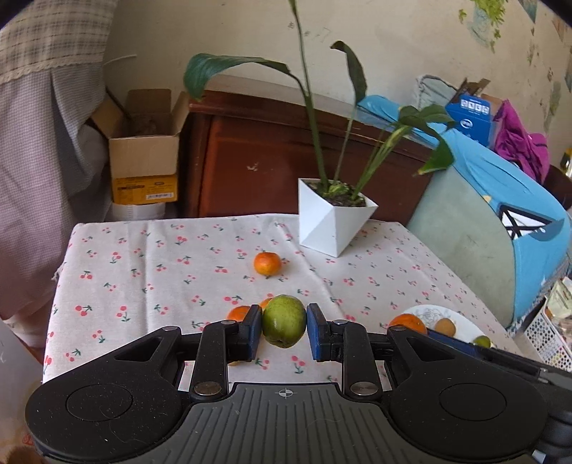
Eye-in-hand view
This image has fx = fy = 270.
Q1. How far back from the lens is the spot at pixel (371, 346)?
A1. approximately 8.8 cm

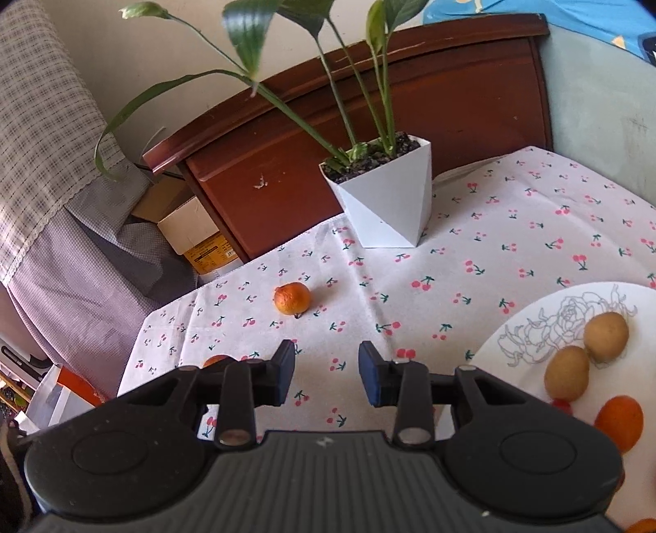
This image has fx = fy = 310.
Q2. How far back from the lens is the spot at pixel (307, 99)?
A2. approximately 25.6 cm

